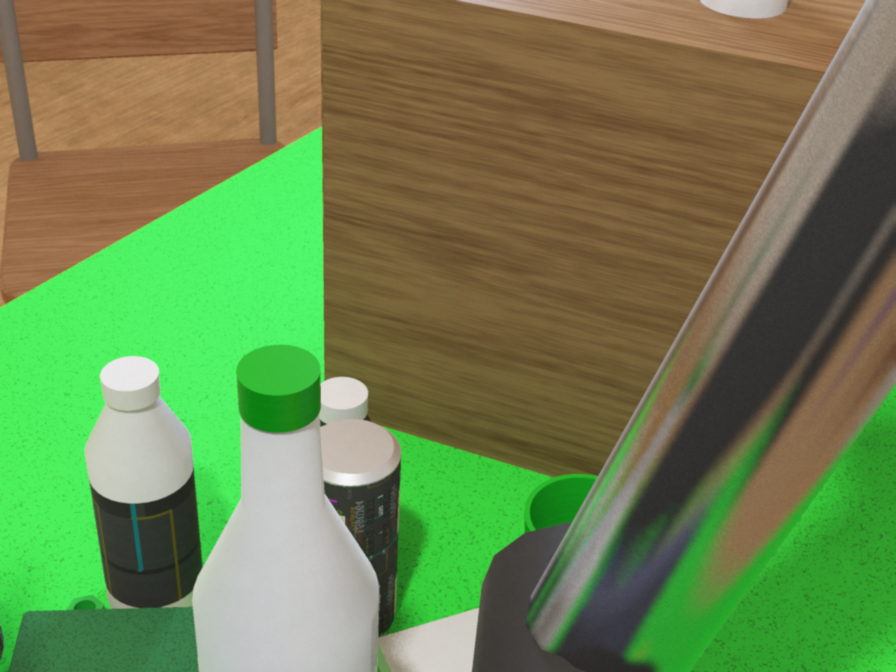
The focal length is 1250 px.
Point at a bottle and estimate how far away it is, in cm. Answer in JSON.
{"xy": [143, 492], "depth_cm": 67.4}
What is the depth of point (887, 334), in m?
0.365
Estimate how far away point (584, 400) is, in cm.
81.2
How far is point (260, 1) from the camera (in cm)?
192.3
